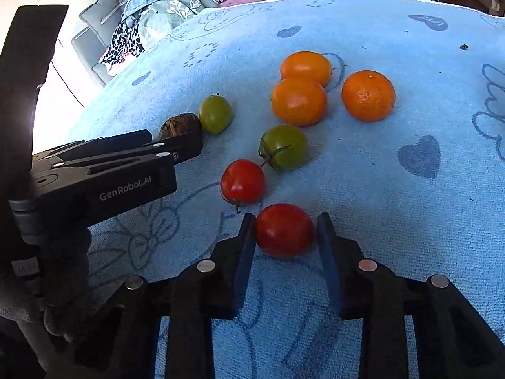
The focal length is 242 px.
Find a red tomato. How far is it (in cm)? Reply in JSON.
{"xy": [285, 234], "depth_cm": 11.0}
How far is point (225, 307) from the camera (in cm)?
6.4
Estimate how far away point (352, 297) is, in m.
0.067
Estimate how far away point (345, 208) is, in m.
0.133
